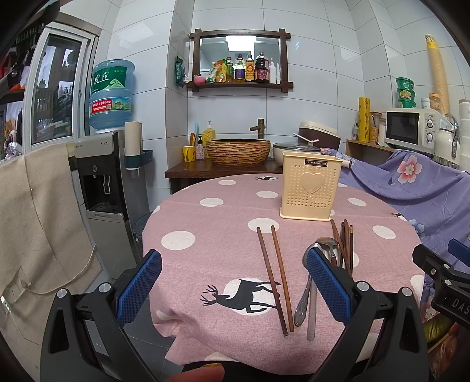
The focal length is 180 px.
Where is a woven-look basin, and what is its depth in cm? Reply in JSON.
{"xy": [231, 153], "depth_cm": 92.3}
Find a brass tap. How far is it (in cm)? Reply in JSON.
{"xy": [260, 127], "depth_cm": 118.1}
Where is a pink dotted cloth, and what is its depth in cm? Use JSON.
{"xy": [201, 231], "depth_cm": 38.3}
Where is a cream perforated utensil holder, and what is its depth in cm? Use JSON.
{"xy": [310, 177], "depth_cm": 38.2}
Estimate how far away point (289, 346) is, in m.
0.142
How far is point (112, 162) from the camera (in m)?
0.702
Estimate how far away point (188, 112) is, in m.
1.244
